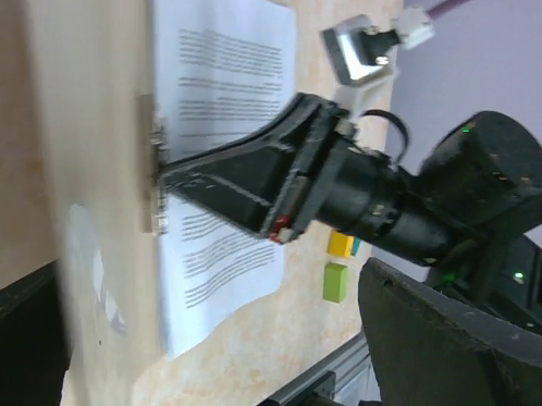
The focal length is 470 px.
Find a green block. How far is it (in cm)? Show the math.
Pixel: (336, 272)
Edge pixels: (335, 263), (335, 302)
Apparent size = 302 - 263 = 39 px
Actual size ≈ 5.5 cm
Depth = focal length × actual size / apparent size = 470 × 5.5 / 39 = 66.3 cm
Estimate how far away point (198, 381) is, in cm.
45.1
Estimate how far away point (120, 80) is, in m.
0.305
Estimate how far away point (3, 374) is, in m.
0.094
